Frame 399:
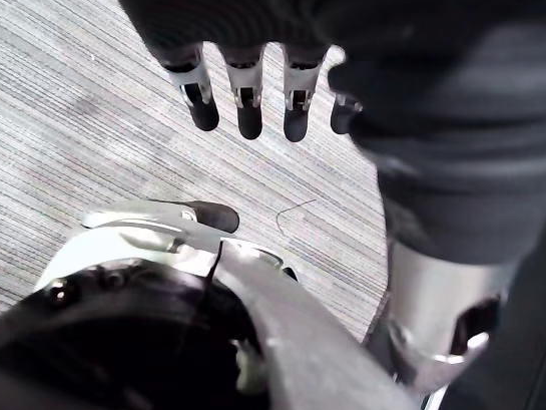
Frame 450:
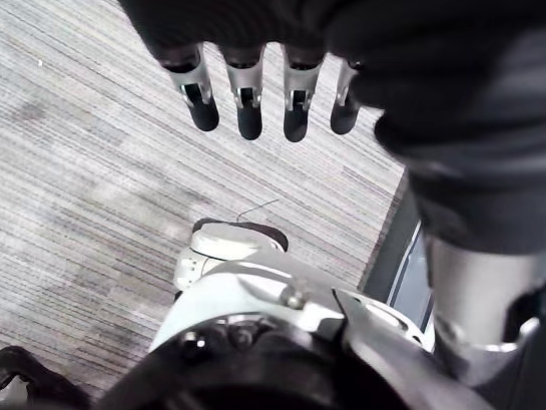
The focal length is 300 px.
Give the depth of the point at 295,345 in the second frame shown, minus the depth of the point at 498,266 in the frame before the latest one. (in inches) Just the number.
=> 2.4
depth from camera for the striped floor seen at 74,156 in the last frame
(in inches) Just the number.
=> 21.1
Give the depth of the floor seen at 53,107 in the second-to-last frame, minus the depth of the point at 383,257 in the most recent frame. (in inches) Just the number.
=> -4.2
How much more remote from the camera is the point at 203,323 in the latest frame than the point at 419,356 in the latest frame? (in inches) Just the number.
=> 1.8
